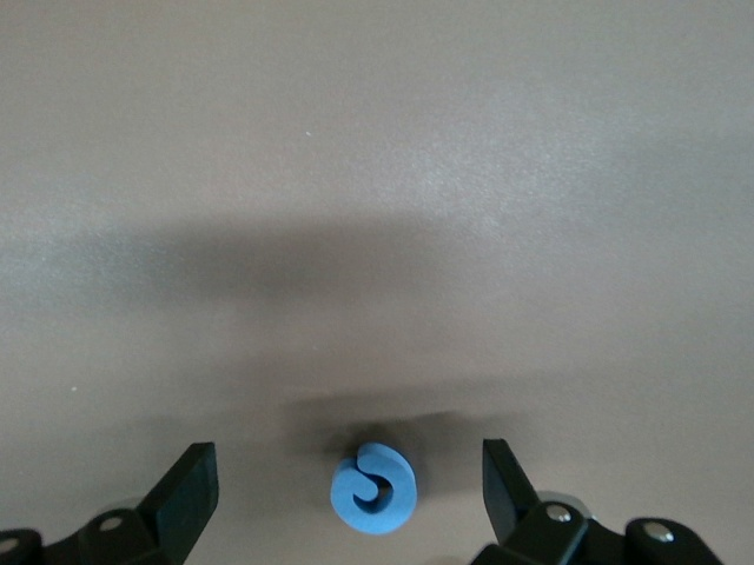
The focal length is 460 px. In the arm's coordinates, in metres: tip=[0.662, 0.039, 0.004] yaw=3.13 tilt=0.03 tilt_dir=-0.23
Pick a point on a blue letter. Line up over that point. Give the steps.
Blue letter: pixel (374, 489)
Spot straight below the gripper: (351, 438)
Offset right in the image ≈ 0.008 m
Offset up in the image ≈ -0.017 m
Image right, in the arm's axes = (cos(yaw), sin(yaw)) = (cos(3.13), sin(3.13)) = (-1.000, 0.012)
Image up, in the arm's axes = (-sin(yaw), cos(yaw)) = (-0.012, -1.000)
Move = offset right × image right + offset up × image up = 0.008 × (-1.000, 0.012) + (-0.017) × (-0.012, -1.000) = (-0.008, 0.017) m
Target = tip + move = (0.662, 0.039) + (-0.008, 0.017) = (0.654, 0.056) m
Distance to move = √((-0.008)² + 0.017²) = 0.019 m
Lined up before moving (within 0.02 m)? 0.019 < 0.02, so yes
